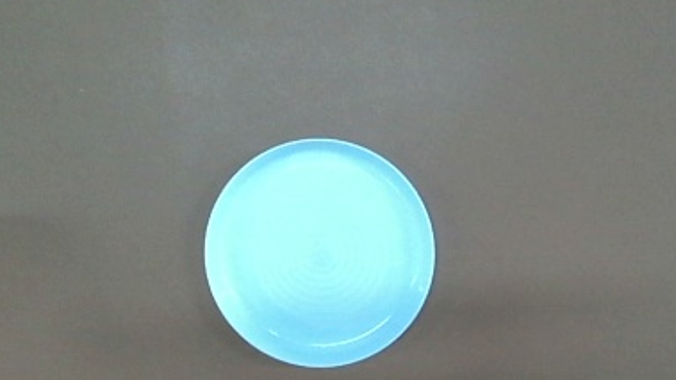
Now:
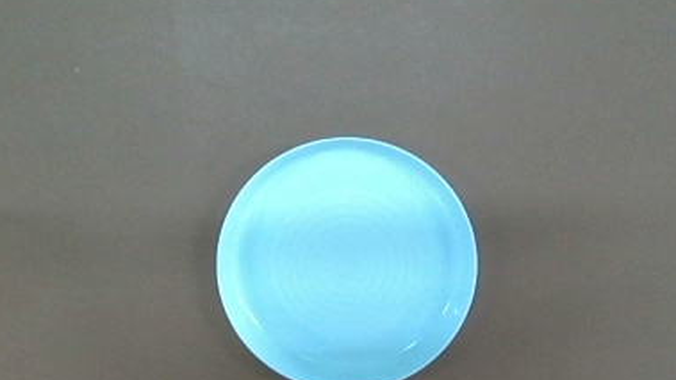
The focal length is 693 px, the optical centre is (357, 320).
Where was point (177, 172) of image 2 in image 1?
[169, 175]
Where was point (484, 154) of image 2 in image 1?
[437, 150]
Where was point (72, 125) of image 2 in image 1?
[77, 138]
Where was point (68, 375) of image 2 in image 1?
[74, 363]
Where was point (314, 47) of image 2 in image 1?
[285, 63]
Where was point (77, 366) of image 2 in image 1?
[82, 354]
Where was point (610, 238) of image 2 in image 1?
[554, 221]
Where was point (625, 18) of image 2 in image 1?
[551, 29]
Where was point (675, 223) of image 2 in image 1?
[610, 206]
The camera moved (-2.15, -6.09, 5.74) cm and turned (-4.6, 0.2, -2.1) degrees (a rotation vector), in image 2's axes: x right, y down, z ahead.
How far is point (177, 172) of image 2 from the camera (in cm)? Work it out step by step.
In image 1: (169, 175)
Lens distortion: small
Without the rotation = (169, 175) rotated by (4.6, -0.2, 2.1) degrees = (169, 109)
Parallax in y = 109 − 172 = -63 px
Pixels from centre = 109 − 320 = -211 px
Depth = (focal length × move down − pixels from centre × move ahead) ÷ parallax = (693 × (-6.09) − (-211) × 5.74) ÷ (-63) = (-4220.37 − (-1211.14)) ÷ (-63) = -3009.23 ÷ (-63) = 47.8 cm
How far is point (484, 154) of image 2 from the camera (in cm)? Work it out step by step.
In image 1: (437, 150)
Lens distortion: small
Without the rotation = (437, 150) rotated by (4.6, -0.2, 2.1) degrees = (444, 93)
Parallax in y = 93 − 154 = -61 px
Pixels from centre = 93 − 320 = -227 px
Depth = (focal length × move down − pixels from centre × move ahead) ÷ parallax = (693 × (-6.09) − (-227) × 5.74) ÷ (-61) = (-4220.37 − (-1302.98)) ÷ (-61) = -2917.39 ÷ (-61) = 47.8 cm
